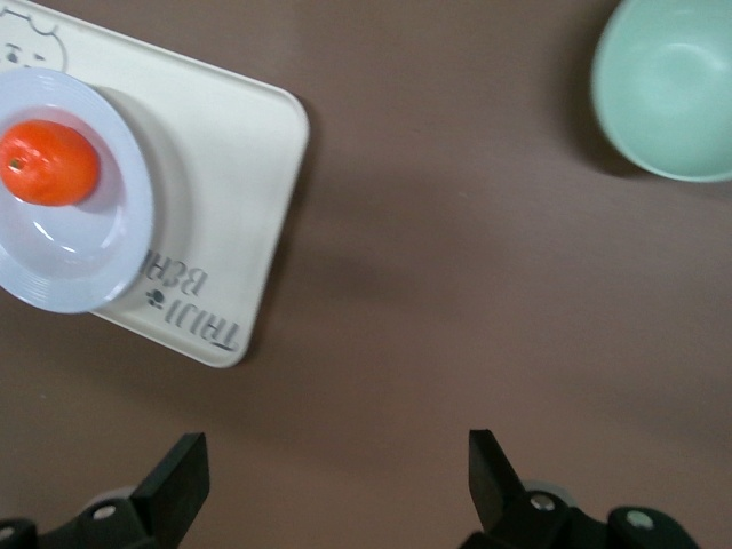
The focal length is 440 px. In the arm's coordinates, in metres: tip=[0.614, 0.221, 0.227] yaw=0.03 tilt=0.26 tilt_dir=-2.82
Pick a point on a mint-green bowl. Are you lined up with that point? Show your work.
Mint-green bowl: pixel (661, 68)
Spot straight below the gripper: (419, 294)
Offset right in the picture ~ 0.170 m
Offset up in the picture ~ 0.172 m
Picture right, in the arm's axes = (cos(yaw), sin(yaw)) = (cos(0.03), sin(0.03)) = (1.000, 0.030)
Picture up, in the arm's axes = (-sin(yaw), cos(yaw)) = (-0.030, 1.000)
Move = offset right * picture right + offset up * picture up = 0.170 * (1.000, 0.030) + 0.172 * (-0.030, 1.000) = (0.165, 0.177) m
Goal = tip + move = (0.614, 0.221) + (0.165, 0.177) = (0.779, 0.398) m
Distance to move = sqrt(0.165**2 + 0.177**2) = 0.242 m
Lined up (within 0.02 m)? 0.242 >= 0.02, so no
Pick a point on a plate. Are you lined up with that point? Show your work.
Plate: pixel (70, 257)
Spot straight below the gripper: (419, 294)
Offset right in the picture ~ -0.360 m
Offset up in the picture ~ 0.025 m
Picture right, in the arm's axes = (cos(yaw), sin(yaw)) = (cos(0.03), sin(0.03)) = (1.000, 0.030)
Picture up, in the arm's axes = (-sin(yaw), cos(yaw)) = (-0.030, 1.000)
Move = offset right * picture right + offset up * picture up = -0.360 * (1.000, 0.030) + 0.025 * (-0.030, 1.000) = (-0.361, 0.014) m
Goal = tip + move = (0.614, 0.221) + (-0.361, 0.014) = (0.253, 0.235) m
Distance to move = sqrt((-0.361)**2 + 0.014**2) = 0.361 m
Lined up (within 0.02 m)? 0.361 >= 0.02, so no
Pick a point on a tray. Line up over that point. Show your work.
Tray: pixel (222, 136)
Spot straight below the gripper: (419, 294)
Offset right in the picture ~ -0.176 m
Offset up in the picture ~ 0.138 m
Picture right, in the arm's axes = (cos(yaw), sin(yaw)) = (cos(0.03), sin(0.03)) = (1.000, 0.030)
Picture up, in the arm's axes = (-sin(yaw), cos(yaw)) = (-0.030, 1.000)
Move = offset right * picture right + offset up * picture up = -0.176 * (1.000, 0.030) + 0.138 * (-0.030, 1.000) = (-0.180, 0.133) m
Goal = tip + move = (0.614, 0.221) + (-0.180, 0.133) = (0.434, 0.354) m
Distance to move = sqrt((-0.180)**2 + 0.133**2) = 0.224 m
Lined up already (within 0.02 m)? 0.224 >= 0.02, so no
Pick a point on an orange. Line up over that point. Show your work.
Orange: pixel (49, 162)
Spot straight below the gripper: (419, 294)
Offset right in the picture ~ -0.314 m
Offset up in the picture ~ 0.116 m
Picture right, in the arm's axes = (cos(yaw), sin(yaw)) = (cos(0.03), sin(0.03)) = (1.000, 0.030)
Picture up, in the arm's axes = (-sin(yaw), cos(yaw)) = (-0.030, 1.000)
Move = offset right * picture right + offset up * picture up = -0.314 * (1.000, 0.030) + 0.116 * (-0.030, 1.000) = (-0.317, 0.107) m
Goal = tip + move = (0.614, 0.221) + (-0.317, 0.107) = (0.297, 0.328) m
Distance to move = sqrt((-0.317)**2 + 0.107**2) = 0.335 m
Lined up already (within 0.02 m)? 0.335 >= 0.02, so no
